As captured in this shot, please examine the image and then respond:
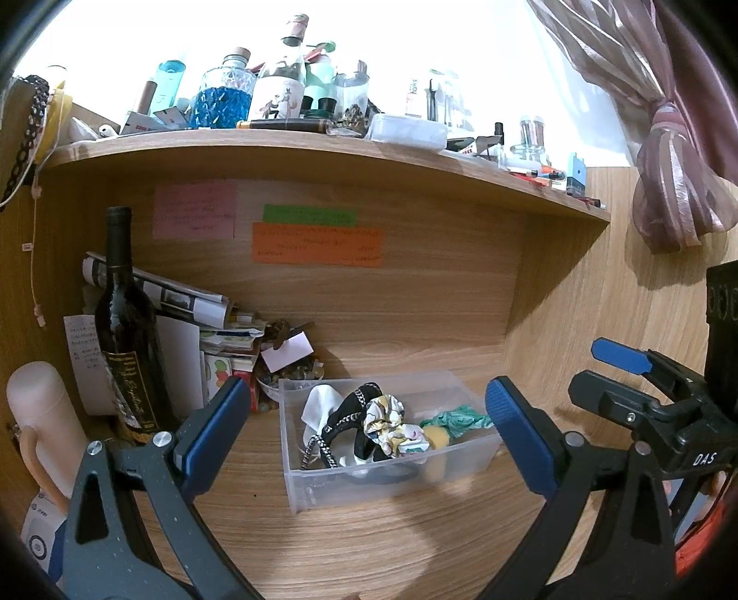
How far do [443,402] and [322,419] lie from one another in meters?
0.215

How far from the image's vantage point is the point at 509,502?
0.799 feet

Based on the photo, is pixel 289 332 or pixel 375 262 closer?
pixel 289 332

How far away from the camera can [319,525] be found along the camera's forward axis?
0.218 m

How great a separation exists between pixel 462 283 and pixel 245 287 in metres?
0.393

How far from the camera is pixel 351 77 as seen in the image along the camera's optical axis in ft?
0.912

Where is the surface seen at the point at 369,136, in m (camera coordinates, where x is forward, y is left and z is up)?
(0.209, -0.001, 0.135)

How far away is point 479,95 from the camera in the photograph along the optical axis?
40.1 centimetres

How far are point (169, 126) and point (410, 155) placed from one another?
24.2 cm

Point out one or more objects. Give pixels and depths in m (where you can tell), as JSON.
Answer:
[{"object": "clear box", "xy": [388, 476]}, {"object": "desk", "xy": [369, 545]}, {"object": "wine bottle", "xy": [125, 333], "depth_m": 0.188}]

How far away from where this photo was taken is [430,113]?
376 millimetres

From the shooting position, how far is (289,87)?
0.204m

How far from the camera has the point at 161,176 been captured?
0.303 m

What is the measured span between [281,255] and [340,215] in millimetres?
112

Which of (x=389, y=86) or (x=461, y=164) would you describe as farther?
(x=389, y=86)

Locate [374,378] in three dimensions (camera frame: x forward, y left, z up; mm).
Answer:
(389, -9, -113)

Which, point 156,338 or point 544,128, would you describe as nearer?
point 156,338

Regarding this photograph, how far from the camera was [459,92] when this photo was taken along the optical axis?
0.385 meters
